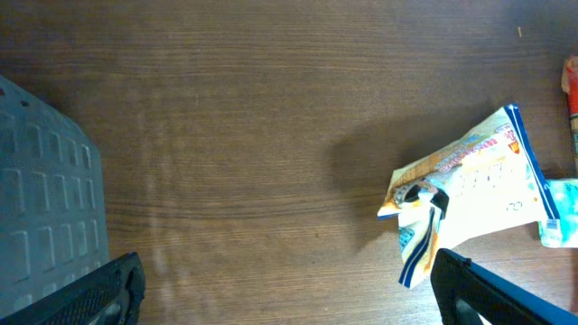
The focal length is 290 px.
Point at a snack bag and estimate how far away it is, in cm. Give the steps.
Pixel: (470, 192)
Edge pixels: (399, 224), (536, 159)
Size in pixels = sqrt((536 - 399)**2 + (224 - 159)**2) = 152 px
Actual size ~ 16.9 cm
Distance from the camera = focal length * actual size / size in pixels = 290 * 16.9 / 152 = 32.2 cm
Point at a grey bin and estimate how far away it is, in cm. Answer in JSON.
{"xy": [52, 218], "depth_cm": 21.5}
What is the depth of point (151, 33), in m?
0.332
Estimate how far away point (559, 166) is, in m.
0.358
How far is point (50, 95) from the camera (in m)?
0.314
